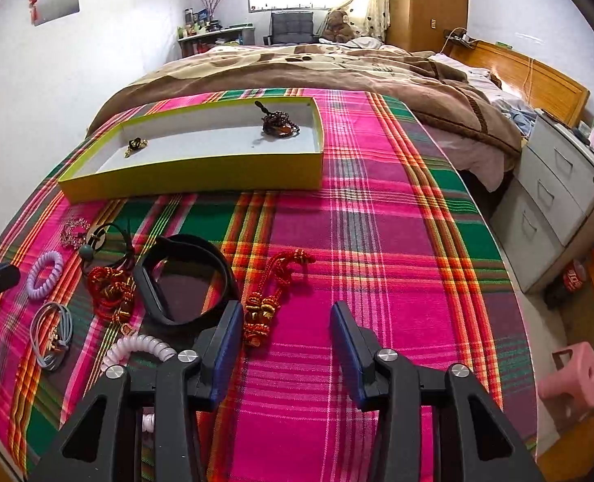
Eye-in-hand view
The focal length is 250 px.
**Which of these two is further from the camera: pixel (292, 131), the red knot at (109, 287)?**
Pixel (292, 131)

**Which of these two is further from the camera: the red-gold tassel at (274, 293), pixel (469, 114)?**
Pixel (469, 114)

**Which of these two is further from the camera: the yellow-green tray at (189, 183), the brown blanket at (307, 69)?**
The brown blanket

